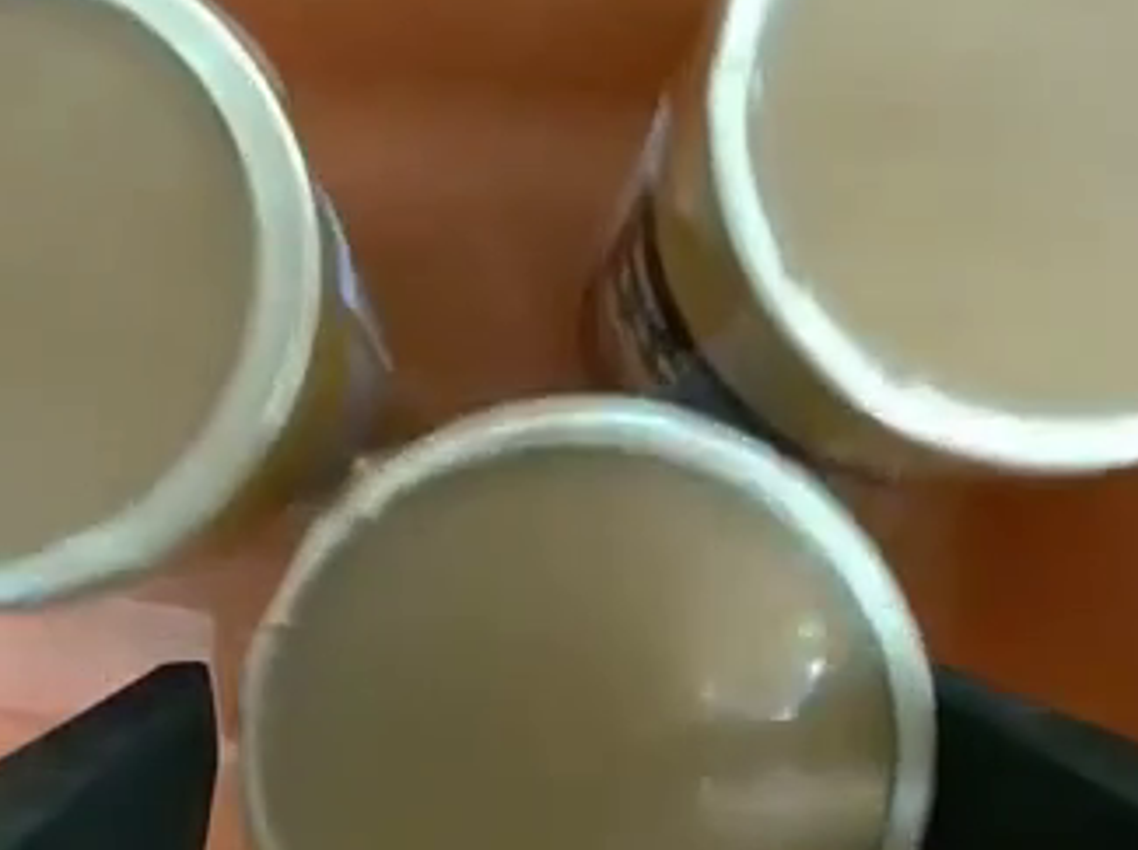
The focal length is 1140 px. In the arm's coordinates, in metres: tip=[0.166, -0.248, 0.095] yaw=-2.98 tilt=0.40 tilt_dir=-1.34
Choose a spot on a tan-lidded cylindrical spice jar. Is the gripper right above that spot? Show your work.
Tan-lidded cylindrical spice jar: at (583, 743)
Where the gripper would land: (562, 708)
Error right in the picture ≈ 0.001 m
Error up in the picture ≈ -0.001 m
Picture right, in the arm's axes = (cos(yaw), sin(yaw)) = (cos(-2.98), sin(-2.98)) = (-0.987, -0.161)
Picture up, in the arm's axes = (-sin(yaw), cos(yaw)) = (0.161, -0.987)
Move = error right × picture right + error up × picture up = 0.001 × (-0.987, -0.161) + (-0.001) × (0.161, -0.987) = (-0.001, 0.001) m
Target = tip + move = (0.166, -0.248) + (-0.001, 0.001) = (0.165, -0.247) m
Distance to move = √((-0.001)² + 0.001²) = 0.001 m
Lined up (within 0.02 m)? 0.001 < 0.02, so yes
